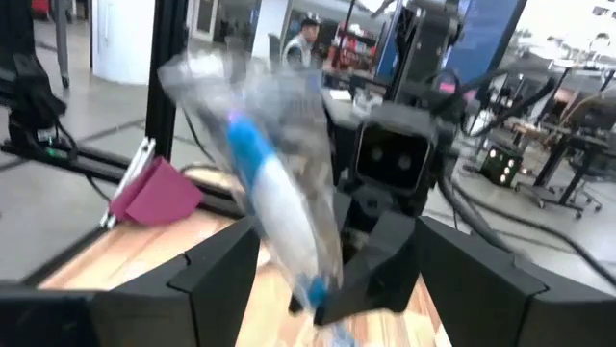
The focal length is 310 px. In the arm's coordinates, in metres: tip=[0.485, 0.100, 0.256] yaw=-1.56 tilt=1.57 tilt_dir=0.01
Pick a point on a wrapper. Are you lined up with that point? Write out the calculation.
Wrapper: pixel (255, 107)
Going straight down, the gripper lands at: (324, 268)
Offset right in the picture ≈ -0.032 m
Offset up in the picture ≈ -0.024 m, ignoring height (the point only appears above the landing spot because of the viewpoint)
Picture right, in the arm's axes = (cos(yaw), sin(yaw)) = (cos(-1.56), sin(-1.56)) = (0.011, -1.000)
Picture up, in the arm's axes = (-sin(yaw), cos(yaw)) = (1.000, 0.011)
Move = offset right × picture right + offset up × picture up = -0.032 × (0.011, -1.000) + (-0.024) × (1.000, 0.011) = (-0.024, 0.032) m
Goal = tip + move = (0.485, 0.100) + (-0.024, 0.032) = (0.461, 0.132) m
Distance to move = √((-0.024)² + 0.032²) = 0.040 m
Lined up (within 0.02 m)? 0.040 ≥ 0.02, so no
